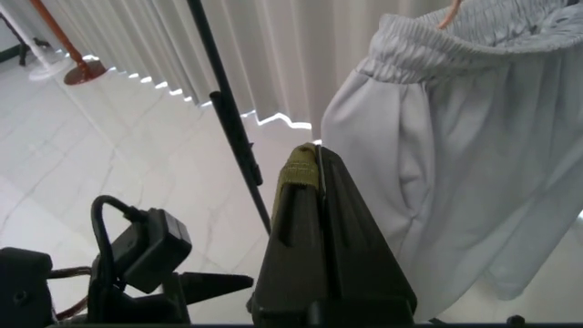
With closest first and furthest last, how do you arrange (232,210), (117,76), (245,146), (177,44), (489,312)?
(245,146) < (489,312) < (232,210) < (177,44) < (117,76)

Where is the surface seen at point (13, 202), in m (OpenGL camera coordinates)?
(-1.491, -0.219, -1.544)

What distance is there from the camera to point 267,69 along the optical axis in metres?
1.477

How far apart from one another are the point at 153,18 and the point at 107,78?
1216 millimetres

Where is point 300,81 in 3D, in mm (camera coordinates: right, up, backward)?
(45, 377, -1370)

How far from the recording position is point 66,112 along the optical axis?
2194 millimetres

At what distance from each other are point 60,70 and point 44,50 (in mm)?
564

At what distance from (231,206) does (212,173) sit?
256 millimetres

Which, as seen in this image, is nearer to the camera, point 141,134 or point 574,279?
point 574,279

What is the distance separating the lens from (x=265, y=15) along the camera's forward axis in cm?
121.4

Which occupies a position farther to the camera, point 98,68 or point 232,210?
point 98,68

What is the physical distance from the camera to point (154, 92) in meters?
2.199

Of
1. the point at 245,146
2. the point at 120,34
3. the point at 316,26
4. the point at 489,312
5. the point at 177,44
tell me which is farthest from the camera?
the point at 120,34

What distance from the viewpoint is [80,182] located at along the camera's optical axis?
1.595 meters

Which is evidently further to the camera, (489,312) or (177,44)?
(177,44)

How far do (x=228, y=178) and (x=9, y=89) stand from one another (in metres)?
2.720

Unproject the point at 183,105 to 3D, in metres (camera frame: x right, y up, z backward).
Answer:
(-0.736, 0.393, -2.011)

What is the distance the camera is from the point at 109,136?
187.9cm

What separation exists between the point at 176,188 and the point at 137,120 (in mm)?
792

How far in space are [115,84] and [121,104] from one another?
1.260ft

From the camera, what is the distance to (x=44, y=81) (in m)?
2.698

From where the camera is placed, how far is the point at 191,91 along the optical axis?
1.901m

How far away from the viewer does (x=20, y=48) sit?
3.043 m
